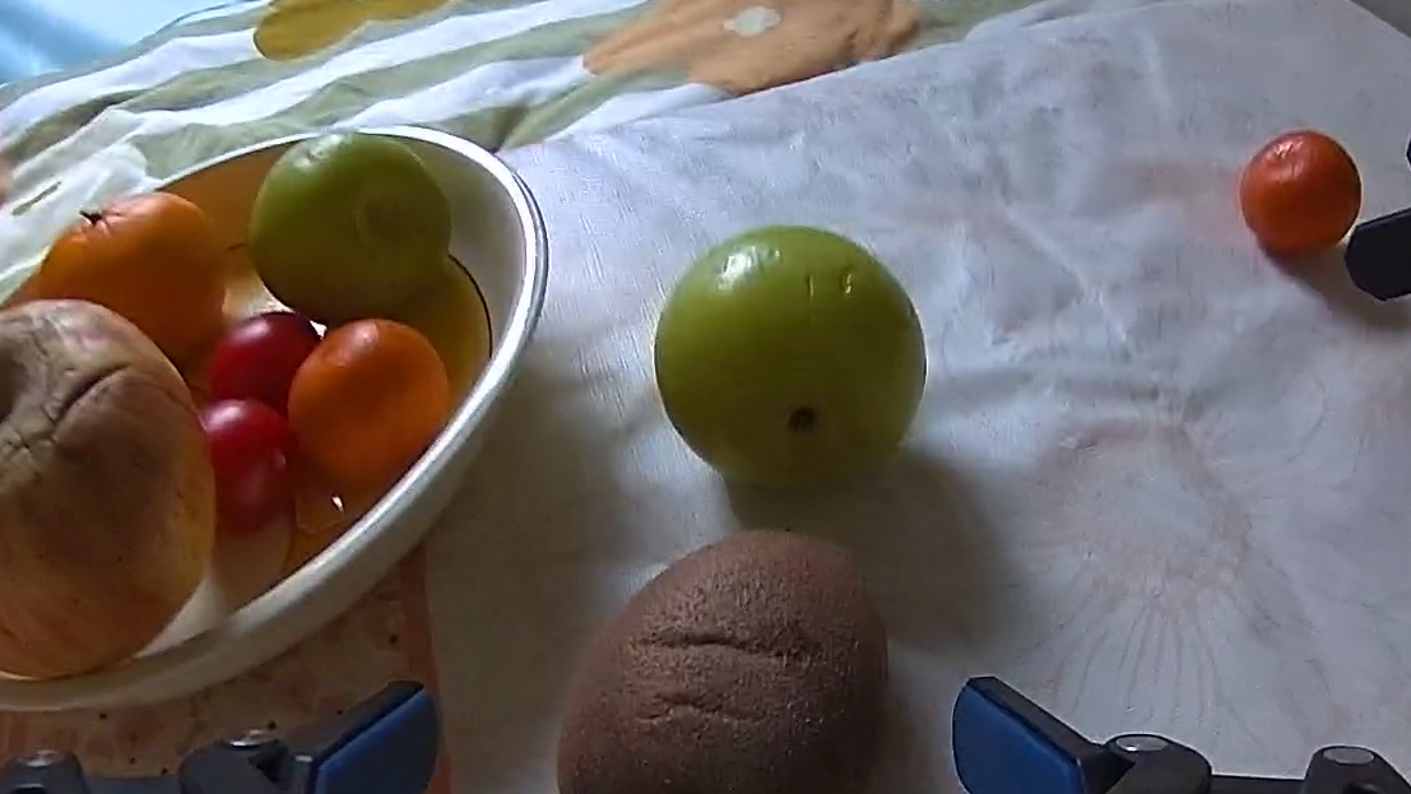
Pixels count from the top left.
If the tangerine @ [370, 395] is struck on the side facing away from the brown kiwi, which way does it get knocked from the camera's view, left or right?
[1] left [2] right
2
Suppose you stand behind the camera facing the same way. Which shoulder, right or left, is the wrinkled brown apple @ [45, 464] farther from?
[1] right [2] left
1
Imagine a barrier running down the right edge of the frame. Which would be nearer to it sideways, the wrinkled brown apple @ [45, 464] or the tangerine @ [370, 395]?
[1] the wrinkled brown apple [2] the tangerine
2
